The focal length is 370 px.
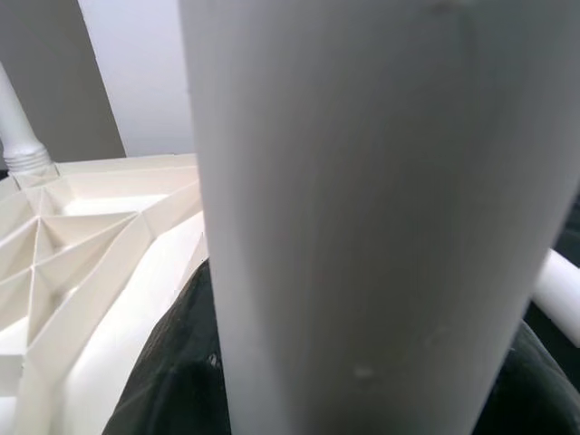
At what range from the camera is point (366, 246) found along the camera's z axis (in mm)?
47

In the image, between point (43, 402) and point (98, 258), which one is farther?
point (98, 258)

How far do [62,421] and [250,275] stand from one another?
0.186 meters

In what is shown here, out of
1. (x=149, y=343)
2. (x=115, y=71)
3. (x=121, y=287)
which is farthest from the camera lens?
(x=115, y=71)

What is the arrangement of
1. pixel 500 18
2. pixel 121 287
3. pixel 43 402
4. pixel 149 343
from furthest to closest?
pixel 121 287 > pixel 43 402 > pixel 149 343 > pixel 500 18

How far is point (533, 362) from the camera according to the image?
6.1 cm

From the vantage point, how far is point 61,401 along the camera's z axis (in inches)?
7.31

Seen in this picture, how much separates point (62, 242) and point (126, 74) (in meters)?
0.251

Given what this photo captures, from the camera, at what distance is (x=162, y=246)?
1.059 ft

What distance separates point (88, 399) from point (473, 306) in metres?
0.203

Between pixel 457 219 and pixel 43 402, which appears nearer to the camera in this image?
pixel 457 219

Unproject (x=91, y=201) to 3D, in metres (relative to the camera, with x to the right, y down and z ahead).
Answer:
(-0.229, -0.011, 0.416)

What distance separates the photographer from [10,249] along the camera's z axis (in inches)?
13.00

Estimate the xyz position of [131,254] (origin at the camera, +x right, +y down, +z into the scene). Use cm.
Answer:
(-13.5, 3.6, 30.9)

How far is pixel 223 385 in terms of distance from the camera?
0.200ft

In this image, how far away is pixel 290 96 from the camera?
1.65 inches

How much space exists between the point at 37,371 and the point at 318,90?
0.239 metres

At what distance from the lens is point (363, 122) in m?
0.041

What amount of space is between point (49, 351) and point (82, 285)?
6.1 centimetres

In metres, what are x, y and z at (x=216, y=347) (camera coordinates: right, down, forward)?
(-0.012, 0.023, 0.060)

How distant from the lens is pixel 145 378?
0.057 m

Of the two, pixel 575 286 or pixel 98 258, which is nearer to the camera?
pixel 575 286
